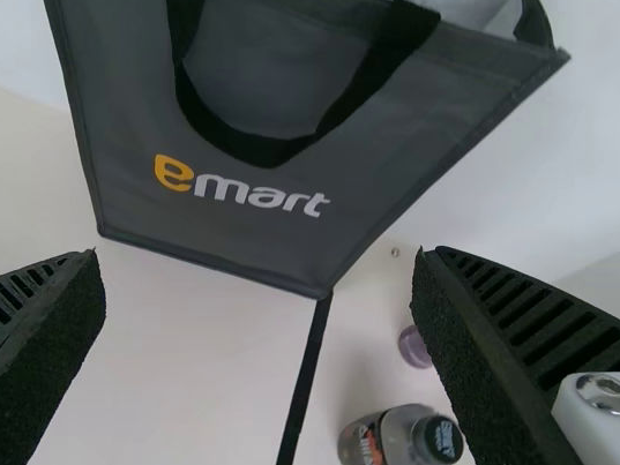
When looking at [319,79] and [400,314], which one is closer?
[319,79]

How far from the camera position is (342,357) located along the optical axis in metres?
0.56

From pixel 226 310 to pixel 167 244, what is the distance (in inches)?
4.16

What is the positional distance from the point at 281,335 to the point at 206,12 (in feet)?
1.28

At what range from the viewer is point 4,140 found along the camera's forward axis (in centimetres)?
55.1

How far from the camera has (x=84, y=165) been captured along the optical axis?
40.0cm

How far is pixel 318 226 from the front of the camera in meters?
0.44

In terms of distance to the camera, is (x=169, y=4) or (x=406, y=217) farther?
(x=406, y=217)

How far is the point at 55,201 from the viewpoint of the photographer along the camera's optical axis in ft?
1.76

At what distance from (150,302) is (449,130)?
0.38m

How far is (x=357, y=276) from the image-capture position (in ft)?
2.04

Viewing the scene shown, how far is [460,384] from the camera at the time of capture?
0.09 meters

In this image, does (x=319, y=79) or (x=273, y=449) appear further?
(x=273, y=449)

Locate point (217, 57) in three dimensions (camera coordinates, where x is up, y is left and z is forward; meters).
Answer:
(0.106, 0.056, 0.271)

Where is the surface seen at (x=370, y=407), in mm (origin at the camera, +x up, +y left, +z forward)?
(-209, -71, 542)

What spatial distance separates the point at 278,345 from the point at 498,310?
1.550 feet

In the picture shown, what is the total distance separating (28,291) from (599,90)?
1.566ft

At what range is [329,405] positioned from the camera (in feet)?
1.73

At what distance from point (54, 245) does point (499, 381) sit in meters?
0.55

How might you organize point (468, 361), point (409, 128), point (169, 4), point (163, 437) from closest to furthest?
point (468, 361)
point (169, 4)
point (409, 128)
point (163, 437)

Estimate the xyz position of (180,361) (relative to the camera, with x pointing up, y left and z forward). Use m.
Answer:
(-0.143, 0.143, 0.496)

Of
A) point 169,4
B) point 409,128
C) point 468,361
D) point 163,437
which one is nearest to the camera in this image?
point 468,361

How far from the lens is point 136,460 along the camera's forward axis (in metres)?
0.44
